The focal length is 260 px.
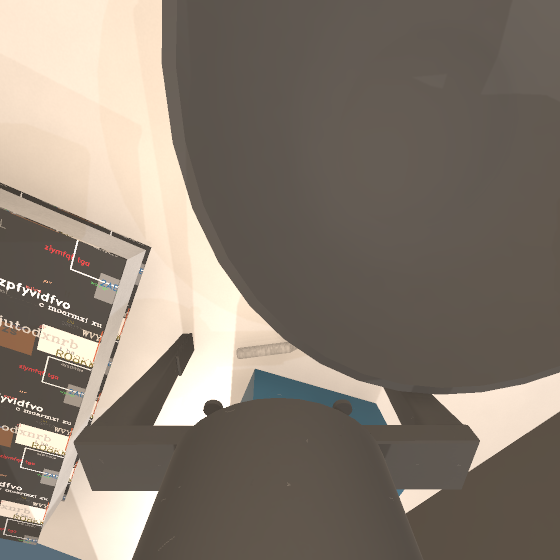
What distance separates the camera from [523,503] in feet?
1.194

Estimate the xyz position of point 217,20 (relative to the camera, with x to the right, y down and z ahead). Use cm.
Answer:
(-1.6, -6.5, 6.4)

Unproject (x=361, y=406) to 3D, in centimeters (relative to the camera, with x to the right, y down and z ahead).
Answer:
(4.7, 7.2, 14.7)

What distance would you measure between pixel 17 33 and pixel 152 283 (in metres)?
0.100

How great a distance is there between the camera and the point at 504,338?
10.1 centimetres

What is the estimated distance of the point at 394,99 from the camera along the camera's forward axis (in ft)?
0.331

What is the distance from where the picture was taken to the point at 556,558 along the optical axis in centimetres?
31.6

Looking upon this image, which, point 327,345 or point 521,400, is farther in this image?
point 521,400

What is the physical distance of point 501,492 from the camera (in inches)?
15.24

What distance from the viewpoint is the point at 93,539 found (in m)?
0.184

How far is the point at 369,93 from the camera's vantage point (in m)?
0.100

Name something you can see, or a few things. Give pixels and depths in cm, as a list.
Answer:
- bowl [380,178]: 11.0 cm

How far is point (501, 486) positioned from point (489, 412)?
38.1 centimetres

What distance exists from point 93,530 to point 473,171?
31.6 cm

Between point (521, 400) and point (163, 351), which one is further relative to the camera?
point (521, 400)

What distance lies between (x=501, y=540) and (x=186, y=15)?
0.610 meters

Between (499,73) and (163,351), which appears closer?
(499,73)

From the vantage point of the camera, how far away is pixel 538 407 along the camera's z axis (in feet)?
0.539
